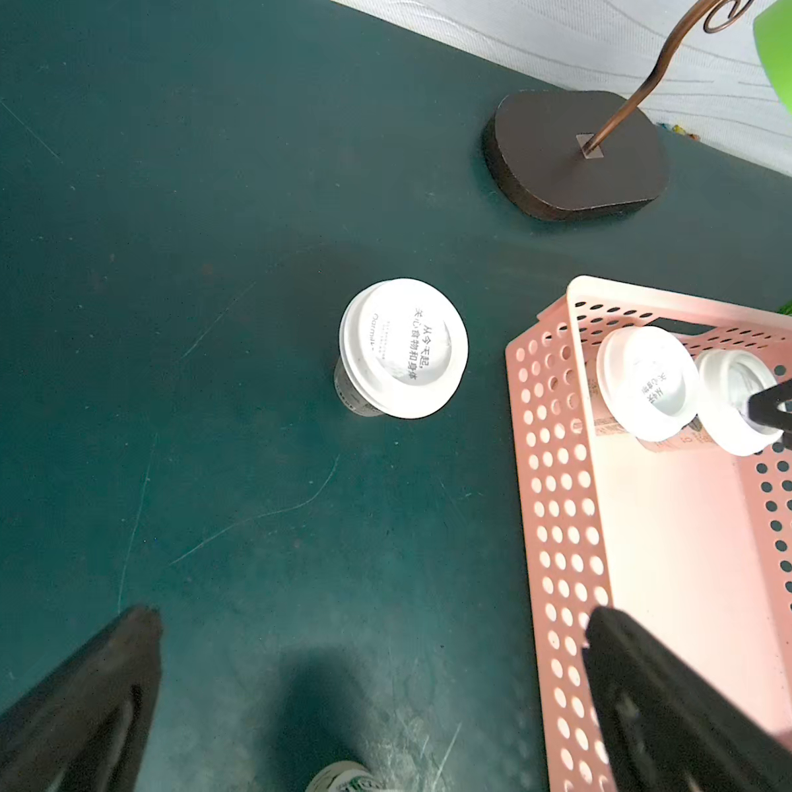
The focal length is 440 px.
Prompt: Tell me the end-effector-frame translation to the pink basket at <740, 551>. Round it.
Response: 0.30 metres to the right, 0.20 metres down and 0.21 metres forward.

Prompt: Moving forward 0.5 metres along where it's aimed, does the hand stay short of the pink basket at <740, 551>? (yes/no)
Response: No.

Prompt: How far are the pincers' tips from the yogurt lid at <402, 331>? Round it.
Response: 0.17 metres.

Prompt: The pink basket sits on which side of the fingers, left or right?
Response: Right.

